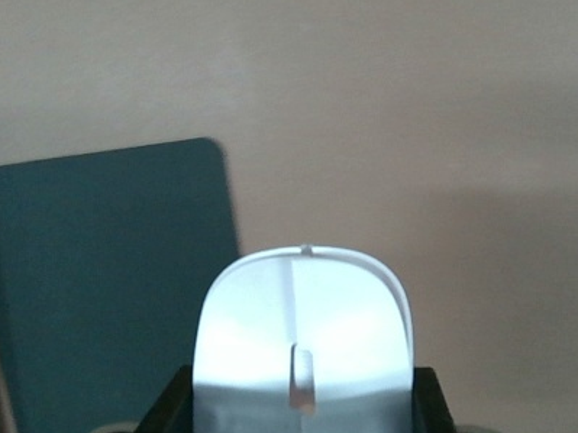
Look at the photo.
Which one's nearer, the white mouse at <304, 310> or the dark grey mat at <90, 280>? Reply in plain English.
Closer: the white mouse
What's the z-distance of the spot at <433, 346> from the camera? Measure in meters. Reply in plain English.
0.304m or so.
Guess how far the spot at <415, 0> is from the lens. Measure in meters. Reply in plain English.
Somewhere near 0.270m.
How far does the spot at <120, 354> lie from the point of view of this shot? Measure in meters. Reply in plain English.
That's 0.339m.
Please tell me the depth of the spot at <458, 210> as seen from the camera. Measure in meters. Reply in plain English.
Estimated at 0.287m.
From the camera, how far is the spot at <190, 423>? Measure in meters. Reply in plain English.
0.147m, roughly.
